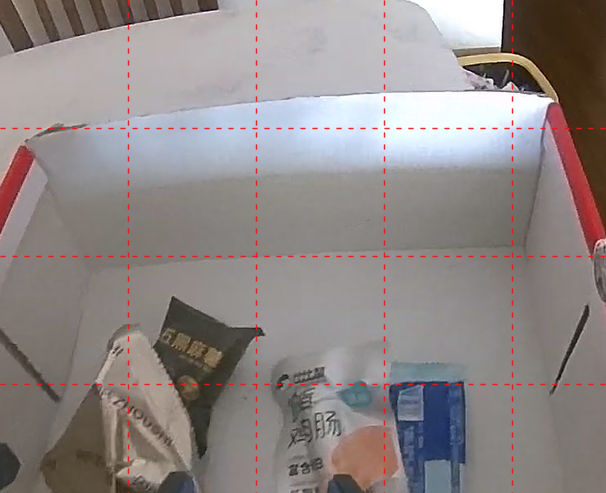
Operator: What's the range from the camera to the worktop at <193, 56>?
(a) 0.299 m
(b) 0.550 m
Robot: (b)
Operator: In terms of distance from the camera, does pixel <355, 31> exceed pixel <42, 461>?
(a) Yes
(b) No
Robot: (a)
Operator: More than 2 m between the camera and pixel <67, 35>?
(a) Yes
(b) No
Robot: (b)
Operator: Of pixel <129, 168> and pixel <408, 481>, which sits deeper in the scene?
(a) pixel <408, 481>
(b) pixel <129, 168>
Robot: (b)
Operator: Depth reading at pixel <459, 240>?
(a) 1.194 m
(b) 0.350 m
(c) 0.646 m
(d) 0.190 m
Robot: (b)
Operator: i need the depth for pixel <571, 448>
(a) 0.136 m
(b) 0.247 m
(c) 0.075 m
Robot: (b)
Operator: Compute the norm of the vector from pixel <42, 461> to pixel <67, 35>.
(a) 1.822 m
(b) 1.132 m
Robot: (b)
